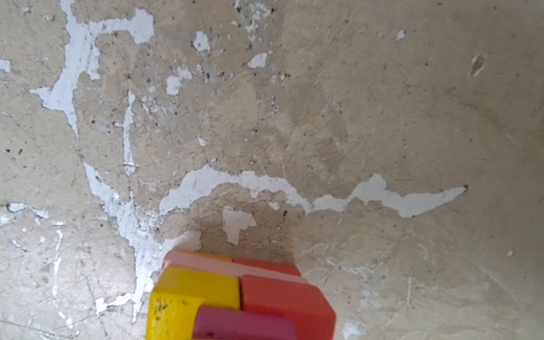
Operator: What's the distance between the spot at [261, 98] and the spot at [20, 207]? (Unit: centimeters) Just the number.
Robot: 11.9
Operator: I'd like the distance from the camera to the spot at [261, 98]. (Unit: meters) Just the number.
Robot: 0.176
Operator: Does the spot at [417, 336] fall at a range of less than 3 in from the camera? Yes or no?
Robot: No.
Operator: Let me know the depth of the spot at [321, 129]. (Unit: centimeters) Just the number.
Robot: 18.0
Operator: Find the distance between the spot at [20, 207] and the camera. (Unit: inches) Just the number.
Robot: 6.4
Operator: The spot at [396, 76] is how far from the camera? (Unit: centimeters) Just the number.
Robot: 18.4
